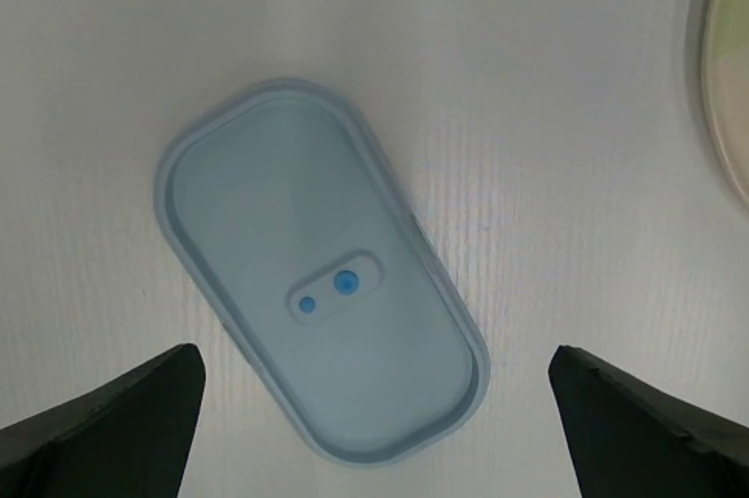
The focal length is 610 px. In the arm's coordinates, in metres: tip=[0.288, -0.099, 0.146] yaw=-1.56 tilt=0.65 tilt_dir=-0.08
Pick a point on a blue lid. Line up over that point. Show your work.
Blue lid: at (318, 293)
Spot straight below the gripper: (363, 265)
Error right in the picture ≈ -0.021 m
Error up in the picture ≈ -0.013 m
Picture right, in the arm's axes = (cos(yaw), sin(yaw)) = (cos(-1.56), sin(-1.56)) = (0.011, -1.000)
Picture up, in the arm's axes = (-sin(yaw), cos(yaw)) = (1.000, 0.011)
Move = error right * picture right + error up * picture up = -0.021 * (0.011, -1.000) + (-0.013) * (1.000, 0.011) = (-0.013, 0.021) m
New position = tip + move = (0.288, -0.099) + (-0.013, 0.021) = (0.275, -0.078) m
Distance to move = sqrt((-0.013)^2 + 0.021^2) = 0.025 m
Lined up before moving (within 0.02 m)? 0.025 >= 0.02, so no
